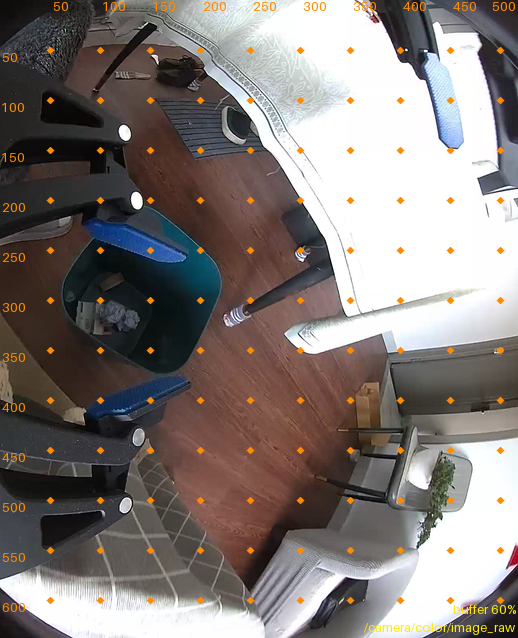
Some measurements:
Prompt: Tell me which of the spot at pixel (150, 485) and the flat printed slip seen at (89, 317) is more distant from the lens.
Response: The flat printed slip seen at (89, 317).

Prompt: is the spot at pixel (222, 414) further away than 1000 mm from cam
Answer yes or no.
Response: No.

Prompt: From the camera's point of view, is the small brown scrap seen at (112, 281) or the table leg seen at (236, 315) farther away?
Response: The table leg.

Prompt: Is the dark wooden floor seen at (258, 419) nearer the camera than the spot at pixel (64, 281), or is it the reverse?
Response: The spot at pixel (64, 281).

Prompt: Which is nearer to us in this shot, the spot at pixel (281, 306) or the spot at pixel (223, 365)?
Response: The spot at pixel (223, 365).

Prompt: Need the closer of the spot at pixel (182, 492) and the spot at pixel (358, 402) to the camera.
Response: The spot at pixel (182, 492).

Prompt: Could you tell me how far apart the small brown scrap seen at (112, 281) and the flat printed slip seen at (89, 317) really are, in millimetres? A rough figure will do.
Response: Approximately 110 mm.

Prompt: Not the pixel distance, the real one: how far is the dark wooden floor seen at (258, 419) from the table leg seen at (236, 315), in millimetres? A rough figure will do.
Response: Approximately 377 mm.

